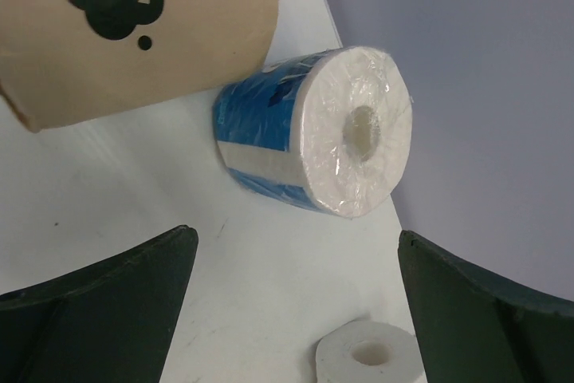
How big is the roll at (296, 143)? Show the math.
True span ≈ 13.9 cm
Endpoints: (224, 160), (412, 117)
Span in pixels = √((412 − 224)² + (160 − 117)²) = 193 px
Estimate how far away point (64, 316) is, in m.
0.070
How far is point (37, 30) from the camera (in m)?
0.114
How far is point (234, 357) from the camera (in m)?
0.311
